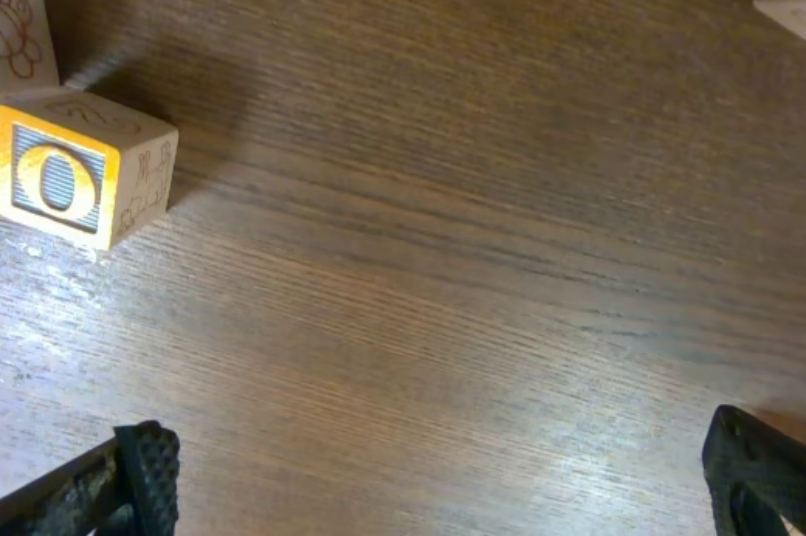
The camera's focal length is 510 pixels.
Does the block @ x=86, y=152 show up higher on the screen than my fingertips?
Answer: Yes.
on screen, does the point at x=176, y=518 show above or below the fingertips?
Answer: Below.
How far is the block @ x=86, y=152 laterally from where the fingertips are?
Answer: Left by 0.083 metres.
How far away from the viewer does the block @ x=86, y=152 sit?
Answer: Approximately 0.122 metres.
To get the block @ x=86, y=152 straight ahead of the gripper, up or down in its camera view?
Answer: Up.
